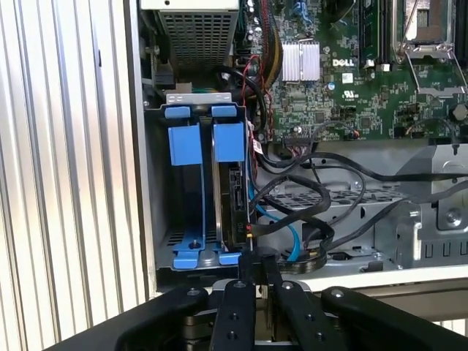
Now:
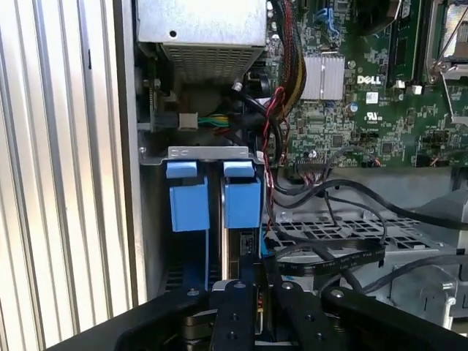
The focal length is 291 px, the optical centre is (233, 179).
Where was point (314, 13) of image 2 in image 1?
[290, 8]
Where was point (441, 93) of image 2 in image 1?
[408, 71]
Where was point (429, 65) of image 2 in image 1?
[395, 47]
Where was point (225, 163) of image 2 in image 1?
[213, 107]
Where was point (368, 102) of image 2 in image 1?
[344, 81]
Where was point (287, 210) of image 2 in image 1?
[280, 185]
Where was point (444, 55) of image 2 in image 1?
[408, 38]
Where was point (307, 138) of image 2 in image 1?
[292, 116]
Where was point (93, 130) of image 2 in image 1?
[104, 117]
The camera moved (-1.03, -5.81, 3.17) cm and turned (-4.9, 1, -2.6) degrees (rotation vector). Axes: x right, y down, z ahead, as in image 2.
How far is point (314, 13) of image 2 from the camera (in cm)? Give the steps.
Same point in image 1: (290, 8)
Lens distortion: small
Without the rotation = (290, 8) rotated by (4.9, -1, 2.6) degrees = (296, -24)
Parallax in y = -24 − 13 = -37 px
Pixels from centre = -24 − 179 = -203 px
Depth = (focal length × move down − pixels from centre × move ahead) / parallax = (291 × (-5.81) − (-203) × 3.17) / (-37) = (-1690.71 − (-643.51)) / (-37) = -1047.2 / (-37) = 28.3 cm
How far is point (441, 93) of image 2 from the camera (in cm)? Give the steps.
Same point in image 1: (408, 71)
Lens distortion: small
Without the rotation = (408, 71) rotated by (4.9, -1, 2.6) degrees = (413, 51)
Parallax in y = 51 − 93 = -42 px
Pixels from centre = 51 − 179 = -128 px
Depth = (focal length × move down − pixels from centre × move ahead) / parallax = (291 × (-5.81) − (-128) × 3.17) / (-42) = (-1690.71 − (-405.76)) / (-42) = -1284.95 / (-42) = 30.6 cm
